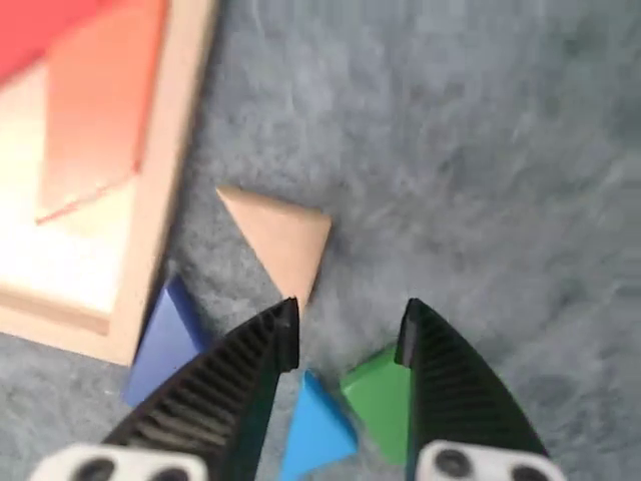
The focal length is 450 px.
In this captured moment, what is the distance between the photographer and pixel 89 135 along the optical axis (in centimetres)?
12.0

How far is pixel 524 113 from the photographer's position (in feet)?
0.41

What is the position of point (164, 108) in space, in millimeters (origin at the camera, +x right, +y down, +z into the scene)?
(-39, -33, 117)

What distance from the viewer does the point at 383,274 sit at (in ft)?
0.47

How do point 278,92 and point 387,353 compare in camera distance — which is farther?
point 387,353

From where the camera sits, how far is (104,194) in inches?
5.22

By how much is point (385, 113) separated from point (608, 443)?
0.462 feet

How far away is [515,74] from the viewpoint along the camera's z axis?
121 mm

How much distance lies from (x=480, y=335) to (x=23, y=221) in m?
0.15

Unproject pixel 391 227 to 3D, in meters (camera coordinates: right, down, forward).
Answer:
(0.023, -0.002, 0.137)

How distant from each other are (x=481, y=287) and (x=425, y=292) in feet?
0.06

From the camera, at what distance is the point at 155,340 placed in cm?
14.4

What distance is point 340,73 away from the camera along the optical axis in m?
0.12

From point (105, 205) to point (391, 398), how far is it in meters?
0.11

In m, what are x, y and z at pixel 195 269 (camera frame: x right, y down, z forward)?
(-0.038, 0.011, 0.144)

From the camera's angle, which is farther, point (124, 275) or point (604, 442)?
point (604, 442)

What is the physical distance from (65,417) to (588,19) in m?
0.21

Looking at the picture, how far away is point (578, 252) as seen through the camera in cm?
13.8

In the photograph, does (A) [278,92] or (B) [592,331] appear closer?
(A) [278,92]

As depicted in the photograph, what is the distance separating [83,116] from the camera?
11.8 cm
